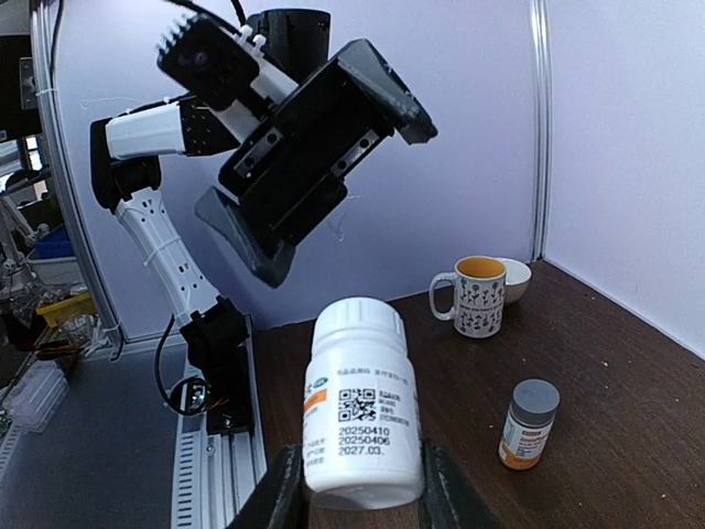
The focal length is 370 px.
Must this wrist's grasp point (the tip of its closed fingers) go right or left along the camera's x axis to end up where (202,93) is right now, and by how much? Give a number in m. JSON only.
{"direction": "left", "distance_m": 0.081}

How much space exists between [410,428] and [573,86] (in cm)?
84.4

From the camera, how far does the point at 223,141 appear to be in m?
0.297

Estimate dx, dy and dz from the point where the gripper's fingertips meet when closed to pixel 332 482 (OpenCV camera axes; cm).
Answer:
(-0.7, -0.7, -2.1)

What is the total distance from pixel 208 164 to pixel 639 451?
2.637ft

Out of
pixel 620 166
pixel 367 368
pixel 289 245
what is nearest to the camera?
pixel 367 368

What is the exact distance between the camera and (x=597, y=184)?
66.8 centimetres

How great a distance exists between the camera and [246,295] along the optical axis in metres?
0.734

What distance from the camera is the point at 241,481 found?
0.389 metres

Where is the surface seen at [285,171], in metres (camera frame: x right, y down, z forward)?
(-0.043, -0.054, 0.216)

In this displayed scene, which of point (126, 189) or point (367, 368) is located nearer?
point (367, 368)

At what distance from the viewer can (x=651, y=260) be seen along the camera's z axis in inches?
22.26

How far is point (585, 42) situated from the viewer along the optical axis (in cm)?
58.3

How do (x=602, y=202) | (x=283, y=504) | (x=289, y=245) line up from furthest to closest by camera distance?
1. (x=602, y=202)
2. (x=289, y=245)
3. (x=283, y=504)

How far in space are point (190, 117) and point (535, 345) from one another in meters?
0.593

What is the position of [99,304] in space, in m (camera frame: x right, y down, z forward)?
(-0.518, 0.086, 0.623)

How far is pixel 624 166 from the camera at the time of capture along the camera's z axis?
59.0 centimetres

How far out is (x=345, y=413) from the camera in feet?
0.269

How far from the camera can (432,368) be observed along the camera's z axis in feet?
1.839

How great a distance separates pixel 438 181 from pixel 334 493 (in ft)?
2.450

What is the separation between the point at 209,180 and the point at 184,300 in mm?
270

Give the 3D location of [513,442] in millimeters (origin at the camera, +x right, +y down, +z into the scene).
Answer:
(171, 198, 354)

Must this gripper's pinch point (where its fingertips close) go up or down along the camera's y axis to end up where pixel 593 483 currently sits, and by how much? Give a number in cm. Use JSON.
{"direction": "down", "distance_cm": 20.4}

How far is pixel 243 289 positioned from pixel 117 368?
0.308 meters

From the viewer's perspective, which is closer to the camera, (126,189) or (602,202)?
(126,189)

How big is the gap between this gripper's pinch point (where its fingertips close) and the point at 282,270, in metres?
0.110

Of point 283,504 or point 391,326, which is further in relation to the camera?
point 391,326
